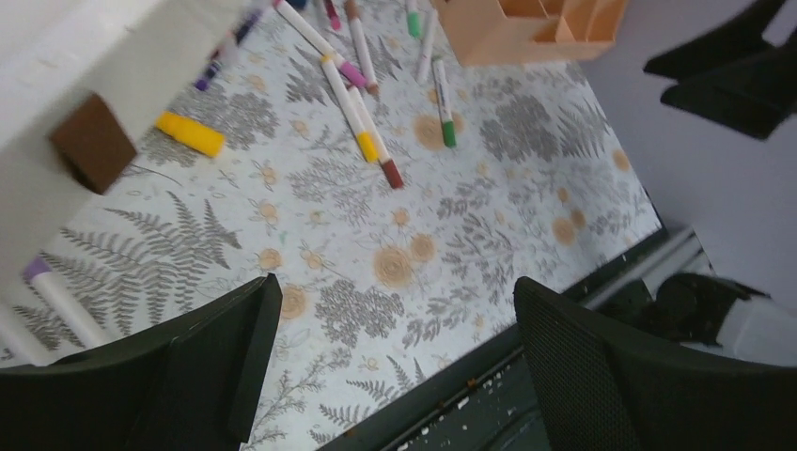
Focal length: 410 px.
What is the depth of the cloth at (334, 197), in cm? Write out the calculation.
Actual span ≈ 36.4 cm
Edge pixels: (239, 52), (445, 367)
Apparent span = sqrt((445 - 239)^2 + (367 - 52)^2) = 376 px
Distance = focal length * actual span / apparent span = 410 * 36.4 / 376 = 39.7 cm
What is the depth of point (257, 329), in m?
0.125
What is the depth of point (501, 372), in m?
0.416
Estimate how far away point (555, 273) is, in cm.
49.8
